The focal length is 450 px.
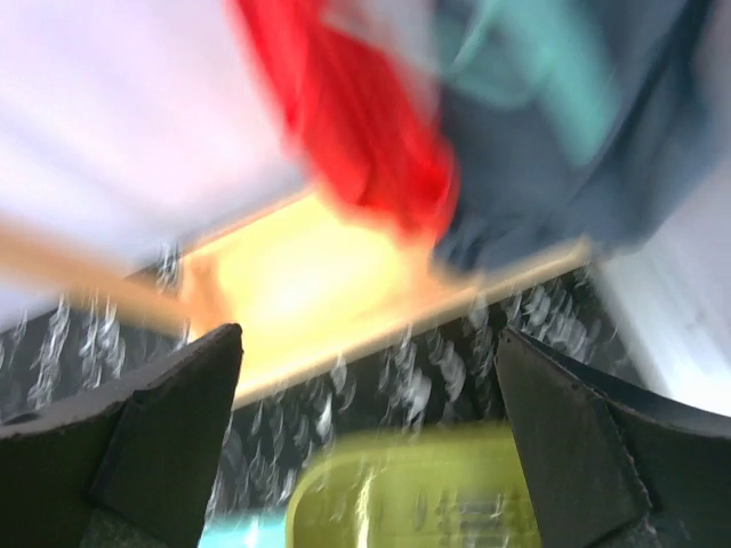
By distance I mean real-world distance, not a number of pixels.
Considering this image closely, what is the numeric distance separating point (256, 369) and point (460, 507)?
314 millimetres

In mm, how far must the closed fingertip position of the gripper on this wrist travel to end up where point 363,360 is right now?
460

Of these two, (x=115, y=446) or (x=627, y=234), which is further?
(x=627, y=234)

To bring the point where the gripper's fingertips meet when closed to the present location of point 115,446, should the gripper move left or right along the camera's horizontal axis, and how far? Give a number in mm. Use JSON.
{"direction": "left", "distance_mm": 43}

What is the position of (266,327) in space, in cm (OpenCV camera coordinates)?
(-15.1, 7.0, 65.3)

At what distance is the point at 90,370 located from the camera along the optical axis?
2.405 feet

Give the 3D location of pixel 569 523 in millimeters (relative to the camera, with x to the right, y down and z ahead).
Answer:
(43, 53, 95)

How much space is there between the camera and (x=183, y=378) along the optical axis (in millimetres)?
105

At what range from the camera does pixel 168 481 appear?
9.7 cm

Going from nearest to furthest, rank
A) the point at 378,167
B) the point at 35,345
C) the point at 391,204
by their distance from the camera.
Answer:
the point at 378,167 → the point at 391,204 → the point at 35,345

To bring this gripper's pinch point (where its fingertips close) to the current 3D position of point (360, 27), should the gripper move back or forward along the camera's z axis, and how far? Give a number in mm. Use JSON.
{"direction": "forward", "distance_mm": 128}

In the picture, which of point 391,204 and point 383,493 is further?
point 383,493

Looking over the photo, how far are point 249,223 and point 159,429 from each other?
23.88 inches

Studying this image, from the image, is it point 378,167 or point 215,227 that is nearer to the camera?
point 378,167

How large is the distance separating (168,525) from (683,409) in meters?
0.108

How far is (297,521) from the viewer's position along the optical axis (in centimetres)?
40.5

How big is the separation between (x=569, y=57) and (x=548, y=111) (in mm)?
70

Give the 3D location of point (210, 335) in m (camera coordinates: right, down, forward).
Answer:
(-0.048, 0.017, 0.135)

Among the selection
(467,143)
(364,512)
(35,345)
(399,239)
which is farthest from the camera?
(35,345)

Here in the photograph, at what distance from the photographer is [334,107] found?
297 mm

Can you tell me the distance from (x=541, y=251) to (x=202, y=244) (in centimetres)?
48.3

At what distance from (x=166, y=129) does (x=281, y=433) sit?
1.351ft

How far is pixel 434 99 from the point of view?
0.409 m

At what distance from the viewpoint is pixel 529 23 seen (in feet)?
0.889

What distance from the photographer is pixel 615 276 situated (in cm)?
54.2

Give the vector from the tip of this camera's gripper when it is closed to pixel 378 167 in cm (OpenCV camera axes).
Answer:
(0.9, -11.1, 21.6)

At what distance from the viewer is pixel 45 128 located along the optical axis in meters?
0.476
